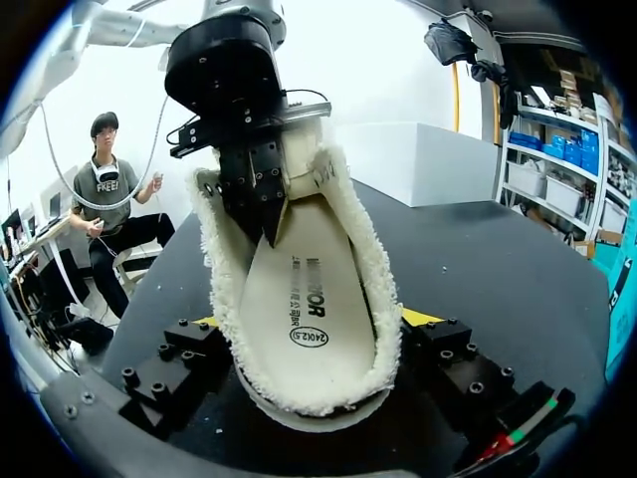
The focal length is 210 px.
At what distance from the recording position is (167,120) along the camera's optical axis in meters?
1.051

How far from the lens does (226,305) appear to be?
84mm

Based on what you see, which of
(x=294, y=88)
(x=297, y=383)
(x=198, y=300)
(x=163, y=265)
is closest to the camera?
(x=297, y=383)

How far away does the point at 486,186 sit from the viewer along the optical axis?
14.70 inches

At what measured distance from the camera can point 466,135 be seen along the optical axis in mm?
292

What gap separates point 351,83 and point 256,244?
1.623m

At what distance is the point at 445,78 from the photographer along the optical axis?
1.286 meters

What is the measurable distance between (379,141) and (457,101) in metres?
1.277

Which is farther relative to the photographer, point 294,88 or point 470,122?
point 470,122

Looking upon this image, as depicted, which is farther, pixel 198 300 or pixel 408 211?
pixel 408 211

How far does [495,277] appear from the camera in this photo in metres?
0.154

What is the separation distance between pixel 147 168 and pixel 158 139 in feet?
0.812

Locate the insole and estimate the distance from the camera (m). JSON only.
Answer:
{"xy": [304, 290], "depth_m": 0.109}

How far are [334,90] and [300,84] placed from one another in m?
0.258

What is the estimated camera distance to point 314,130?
6.02 inches

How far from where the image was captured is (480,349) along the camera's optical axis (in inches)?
3.67

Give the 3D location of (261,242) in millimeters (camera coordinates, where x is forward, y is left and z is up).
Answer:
(147, 43, -4)

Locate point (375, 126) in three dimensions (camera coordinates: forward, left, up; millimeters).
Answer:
(369, -110, 220)
